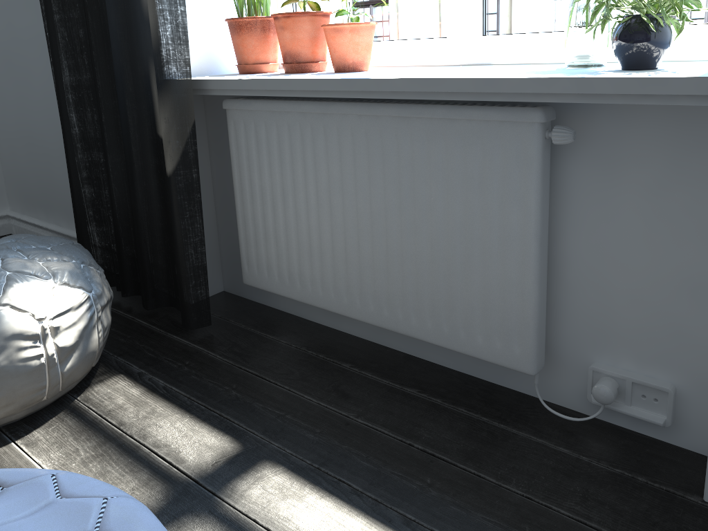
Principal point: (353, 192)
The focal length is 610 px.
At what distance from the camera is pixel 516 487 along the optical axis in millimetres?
1175

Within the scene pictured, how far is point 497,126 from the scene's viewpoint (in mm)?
1275

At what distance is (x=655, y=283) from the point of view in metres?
1.23

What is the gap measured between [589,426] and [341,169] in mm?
836

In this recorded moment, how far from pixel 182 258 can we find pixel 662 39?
4.50ft

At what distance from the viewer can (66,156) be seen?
6.93ft

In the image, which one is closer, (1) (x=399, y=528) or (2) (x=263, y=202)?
(1) (x=399, y=528)

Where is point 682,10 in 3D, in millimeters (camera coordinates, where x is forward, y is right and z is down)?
(1106, 596, -331)

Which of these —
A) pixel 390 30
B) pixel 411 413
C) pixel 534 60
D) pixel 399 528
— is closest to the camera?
pixel 399 528

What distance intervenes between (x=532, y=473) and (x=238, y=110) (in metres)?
1.21

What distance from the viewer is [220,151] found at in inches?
80.7

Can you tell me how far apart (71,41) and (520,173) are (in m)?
1.55

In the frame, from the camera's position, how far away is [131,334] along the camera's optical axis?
1.90m

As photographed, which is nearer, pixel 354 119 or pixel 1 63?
pixel 354 119

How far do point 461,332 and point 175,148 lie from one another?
3.08ft

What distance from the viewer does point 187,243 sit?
5.94 ft

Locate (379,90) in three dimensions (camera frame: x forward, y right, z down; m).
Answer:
(1.38, 0.06, -0.23)

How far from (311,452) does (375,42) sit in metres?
1.27

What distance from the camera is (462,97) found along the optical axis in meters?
1.26

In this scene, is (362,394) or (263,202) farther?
(263,202)

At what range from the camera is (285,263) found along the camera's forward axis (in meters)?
1.82

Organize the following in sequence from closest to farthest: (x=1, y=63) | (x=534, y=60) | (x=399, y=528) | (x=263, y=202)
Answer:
(x=399, y=528), (x=534, y=60), (x=263, y=202), (x=1, y=63)

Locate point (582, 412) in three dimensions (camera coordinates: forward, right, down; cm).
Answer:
(139, 52, 50)
